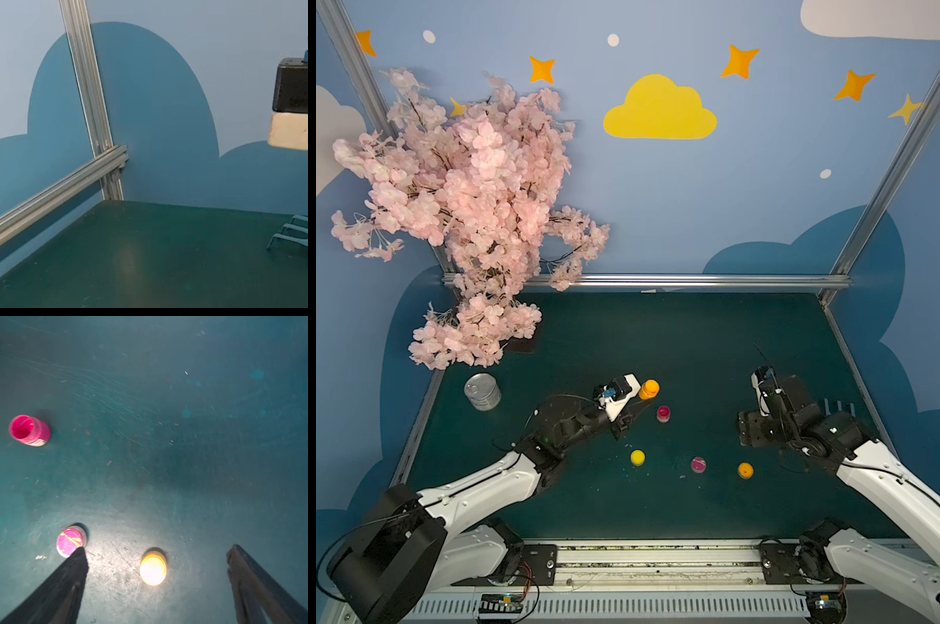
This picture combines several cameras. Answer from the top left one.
**Question:** So how far away from us is the surface at (51, 40) in this picture?
1) 71.5 cm 2) 36.3 cm 3) 18.4 cm 4) 9.3 cm
**Answer:** 1) 71.5 cm

**Question:** I'd like the distance from the camera to the surface at (131, 232).
1) 65.4 cm 2) 31.3 cm 3) 15.0 cm
**Answer:** 1) 65.4 cm

**Question:** Find the depth of the surface at (160, 204).
1) 186.3 cm 2) 296.8 cm 3) 73.4 cm 4) 116.9 cm
**Answer:** 3) 73.4 cm

**Question:** How far into the scene is the surface at (172, 193), counting from the camera?
1) 78.4 cm 2) 50.9 cm
**Answer:** 1) 78.4 cm

**Question:** Report the depth value at the surface at (80, 273).
1) 55.5 cm 2) 20.4 cm 3) 33.6 cm
**Answer:** 1) 55.5 cm

**Question:** Tell me the distance from the viewpoint to the surface at (188, 23).
1) 103.7 cm 2) 67.7 cm
**Answer:** 2) 67.7 cm

**Question:** Let me check the distance from the surface at (10, 185) to the surface at (188, 23).
1) 82.2 cm 2) 38.1 cm 3) 177.3 cm 4) 382.5 cm
**Answer:** 2) 38.1 cm

**Question:** I need to know if the surface at (10, 185) is closer than 37 cm to the camera.
1) No 2) Yes
**Answer:** 1) No

